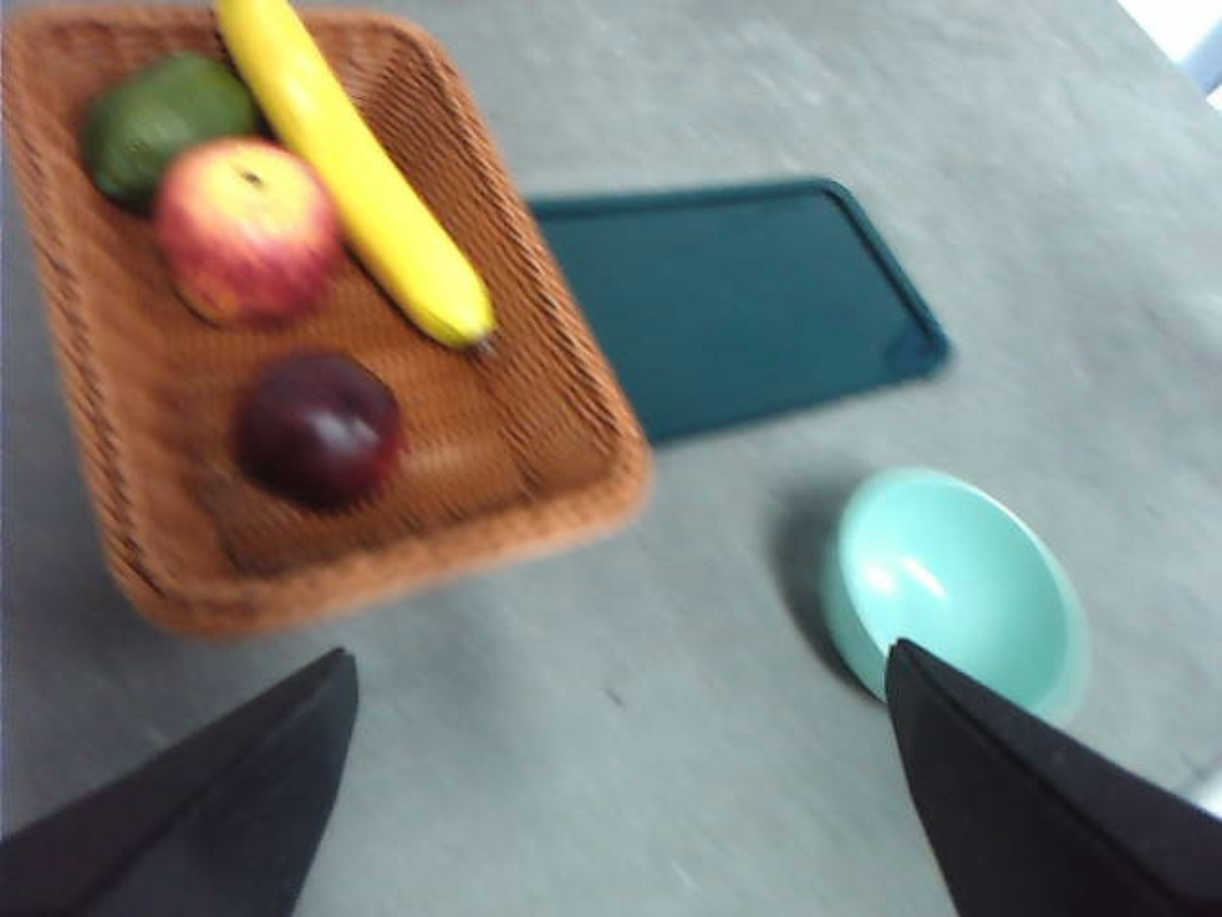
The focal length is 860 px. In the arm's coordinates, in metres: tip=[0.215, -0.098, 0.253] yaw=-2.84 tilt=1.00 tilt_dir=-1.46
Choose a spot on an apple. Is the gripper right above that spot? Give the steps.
Apple: at (245, 228)
Going straight down, the gripper lands at: (436, 914)
Gap right in the image ≈ -0.110 m
Gap up in the image ≈ 0.218 m
Image right, in the arm's axes = (cos(yaw), sin(yaw)) = (cos(-2.84), sin(-2.84)) = (-0.955, -0.297)
Image up, in the arm's axes = (-sin(yaw), cos(yaw)) = (0.297, -0.955)
Move = gap right × image right + gap up × image up = -0.110 × (-0.955, -0.297) + 0.218 × (0.297, -0.955) = (0.170, -0.176) m
New position = tip + move = (0.215, -0.098) + (0.170, -0.176) = (0.385, -0.274) m
Length of the move = √(0.170² + (-0.176)²) = 0.245 m
Lined up (within 0.02 m)? 0.245 ≥ 0.02, so no
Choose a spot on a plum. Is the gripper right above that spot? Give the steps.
Plum: at (319, 430)
Going straight down, the gripper lands at: (436, 914)
Gap right in the image ≈ -0.069 m
Gap up in the image ≈ 0.143 m
Image right, in the arm's axes = (cos(yaw), sin(yaw)) = (cos(-2.84), sin(-2.84)) = (-0.955, -0.297)
Image up, in the arm's axes = (-sin(yaw), cos(yaw)) = (0.297, -0.955)
Move = gap right × image right + gap up × image up = -0.069 × (-0.955, -0.297) + 0.143 × (0.297, -0.955) = (0.108, -0.116) m
New position = tip + move = (0.215, -0.098) + (0.108, -0.116) = (0.323, -0.214) m
Length of the move = √(0.108² + (-0.116)²) = 0.158 m
Lined up (within 0.02 m)? 0.158 ≥ 0.02, so no
